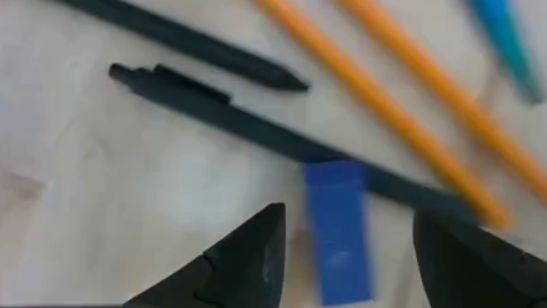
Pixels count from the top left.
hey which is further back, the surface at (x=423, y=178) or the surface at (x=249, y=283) The surface at (x=423, y=178).
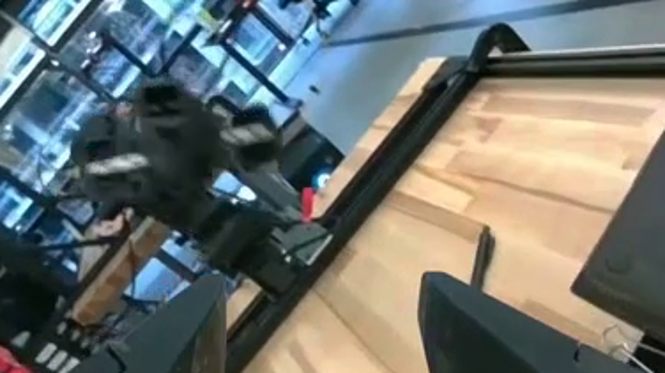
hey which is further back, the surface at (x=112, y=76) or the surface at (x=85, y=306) The surface at (x=112, y=76).
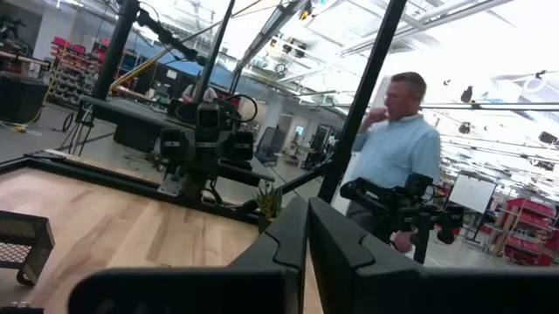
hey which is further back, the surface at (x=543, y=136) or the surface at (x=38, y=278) The surface at (x=543, y=136).
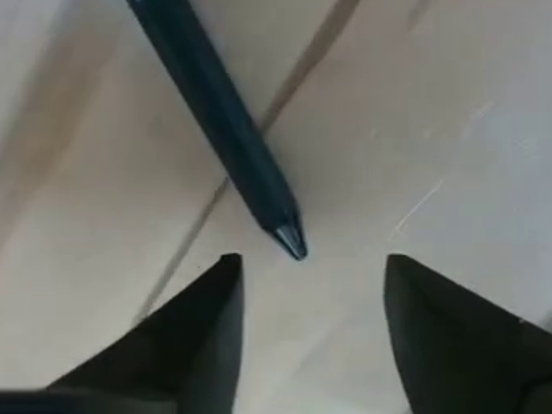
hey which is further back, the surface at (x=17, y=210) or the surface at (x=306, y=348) The surface at (x=306, y=348).
